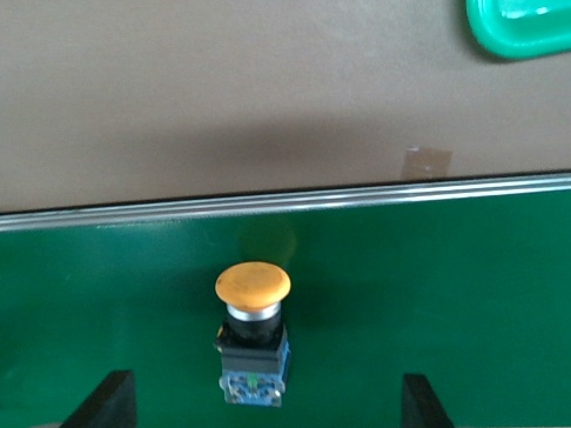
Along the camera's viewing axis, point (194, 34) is 11.3 inches out.
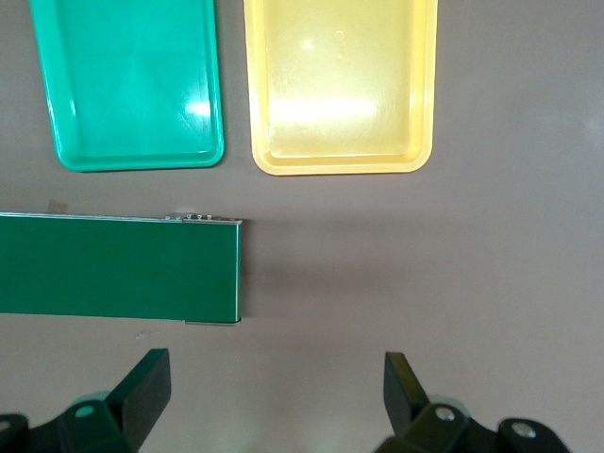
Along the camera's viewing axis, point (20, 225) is 20.3 inches out.
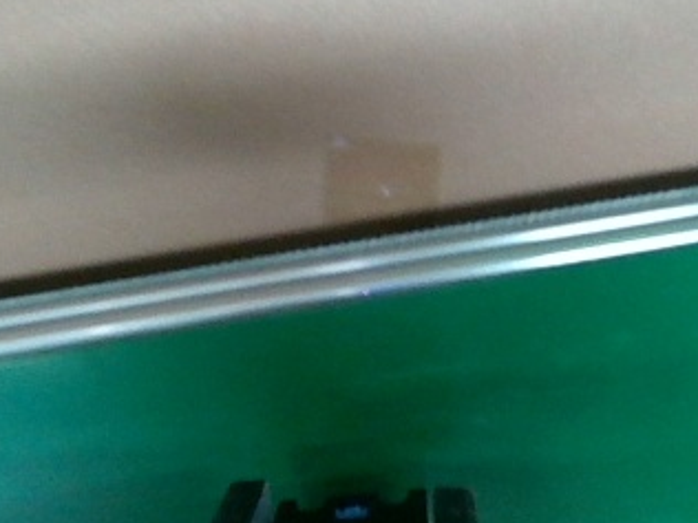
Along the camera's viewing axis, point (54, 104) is 8.4 inches out.
